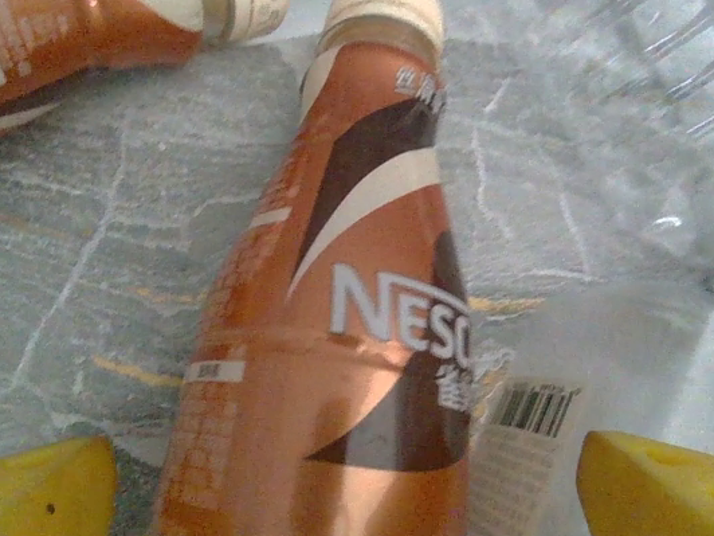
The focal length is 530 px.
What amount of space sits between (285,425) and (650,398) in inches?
4.74

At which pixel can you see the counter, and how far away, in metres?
[63, 281], 0.130 metres

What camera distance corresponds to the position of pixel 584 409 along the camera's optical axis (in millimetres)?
141

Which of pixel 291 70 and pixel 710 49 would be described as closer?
pixel 291 70

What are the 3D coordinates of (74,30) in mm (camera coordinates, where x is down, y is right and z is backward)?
(-50, -60, -108)

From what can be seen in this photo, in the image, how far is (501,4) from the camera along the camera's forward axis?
179mm

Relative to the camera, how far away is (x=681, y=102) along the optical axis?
0.621ft

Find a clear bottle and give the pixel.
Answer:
(652, 65)

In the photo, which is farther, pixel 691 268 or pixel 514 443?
pixel 691 268

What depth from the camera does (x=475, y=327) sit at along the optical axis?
155 millimetres

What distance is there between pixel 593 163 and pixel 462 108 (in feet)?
0.158

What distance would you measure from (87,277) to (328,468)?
9.0 centimetres

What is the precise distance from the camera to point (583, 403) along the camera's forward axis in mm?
142

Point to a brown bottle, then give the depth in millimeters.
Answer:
(330, 348), 81 millimeters

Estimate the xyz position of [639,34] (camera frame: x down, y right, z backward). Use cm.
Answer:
(-8.4, 10.1, -19.1)

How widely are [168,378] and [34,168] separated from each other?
6.5 cm

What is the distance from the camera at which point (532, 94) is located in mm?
175

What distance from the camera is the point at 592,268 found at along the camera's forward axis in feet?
0.550

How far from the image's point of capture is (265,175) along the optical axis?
0.148 m

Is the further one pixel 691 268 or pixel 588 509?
pixel 691 268
